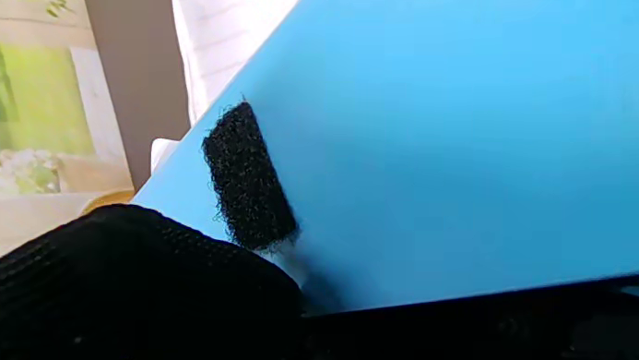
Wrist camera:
the spot at (231,219) depth value: 4.1 inches
the spot at (411,291) depth value: 3.2 inches
the spot at (339,291) depth value: 3.6 inches
